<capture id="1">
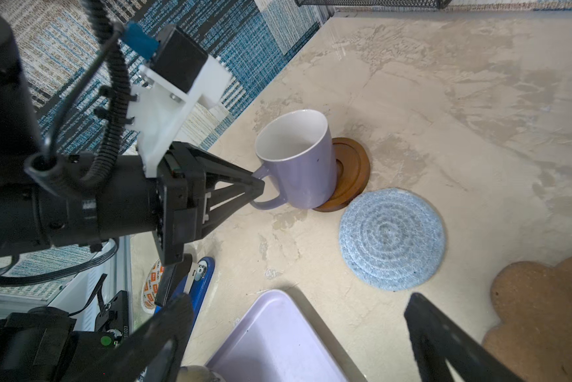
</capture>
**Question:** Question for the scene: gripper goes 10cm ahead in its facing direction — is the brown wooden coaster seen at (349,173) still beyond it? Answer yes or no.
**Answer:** yes

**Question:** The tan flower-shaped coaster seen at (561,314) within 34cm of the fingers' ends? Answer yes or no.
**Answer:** yes

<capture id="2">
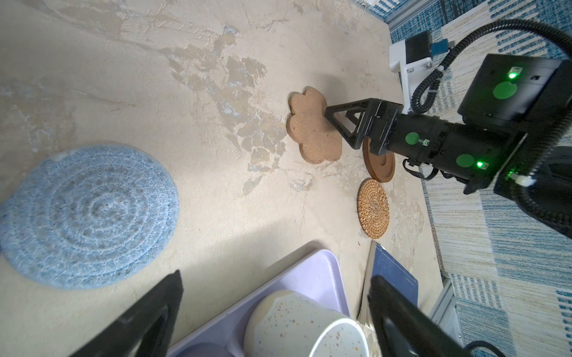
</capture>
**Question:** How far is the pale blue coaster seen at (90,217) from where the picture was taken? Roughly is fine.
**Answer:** 15cm

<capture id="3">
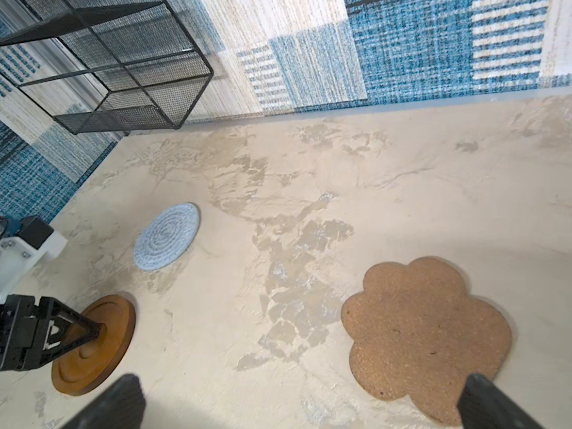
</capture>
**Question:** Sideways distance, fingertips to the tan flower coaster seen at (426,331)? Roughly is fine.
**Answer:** 10cm to the right

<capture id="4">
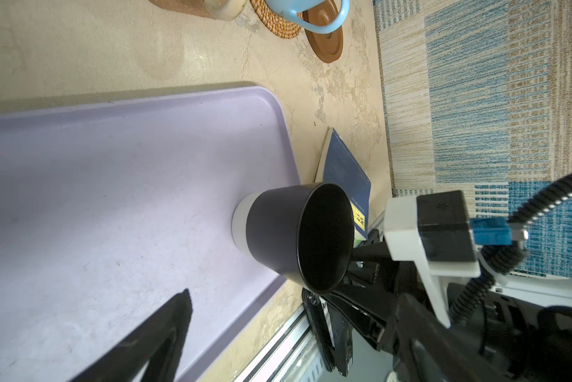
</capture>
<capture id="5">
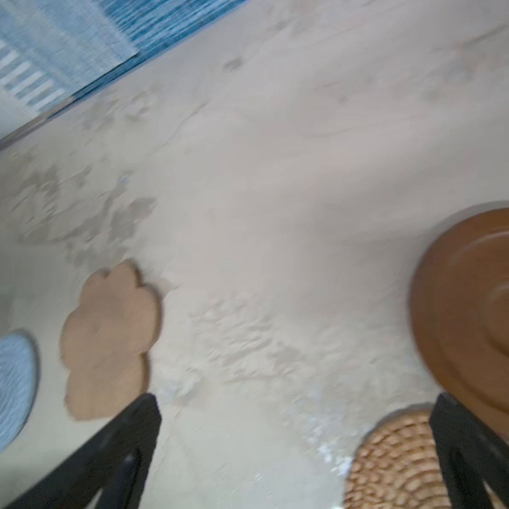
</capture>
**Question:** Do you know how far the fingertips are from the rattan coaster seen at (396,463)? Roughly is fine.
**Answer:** 10cm

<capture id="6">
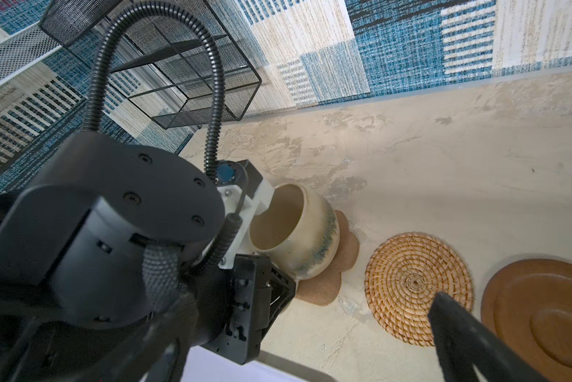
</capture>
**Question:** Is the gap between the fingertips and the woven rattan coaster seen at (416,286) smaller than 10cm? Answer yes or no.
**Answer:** no

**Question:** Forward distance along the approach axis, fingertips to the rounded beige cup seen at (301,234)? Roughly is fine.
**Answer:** 13cm

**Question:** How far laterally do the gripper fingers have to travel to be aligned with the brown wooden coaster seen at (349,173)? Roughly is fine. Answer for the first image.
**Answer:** 7cm to the right

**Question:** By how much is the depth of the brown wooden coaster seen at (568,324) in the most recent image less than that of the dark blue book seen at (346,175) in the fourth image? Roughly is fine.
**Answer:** 21cm

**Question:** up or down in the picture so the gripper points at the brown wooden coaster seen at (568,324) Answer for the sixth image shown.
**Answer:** down

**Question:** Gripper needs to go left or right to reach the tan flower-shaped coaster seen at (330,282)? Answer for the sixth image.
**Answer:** right

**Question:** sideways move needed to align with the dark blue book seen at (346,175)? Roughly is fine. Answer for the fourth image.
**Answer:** 10cm to the right

